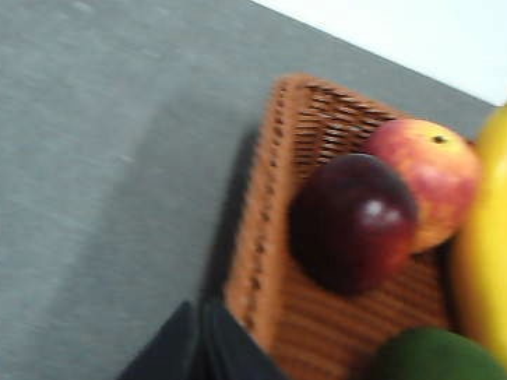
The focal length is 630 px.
**Question:** Suppose the lens faces south horizontally: is the banana more to the west or east of the image centre?
**Answer:** west

**Question:** With the origin at the banana and x increasing to the right in the image, is the dark red fruit at (354, 221)'s x coordinate positive or negative?
**Answer:** negative

**Question:** If the gripper moved a little to the left in this view, would it get closer to the dark red fruit at (354, 221)?
**Answer:** no

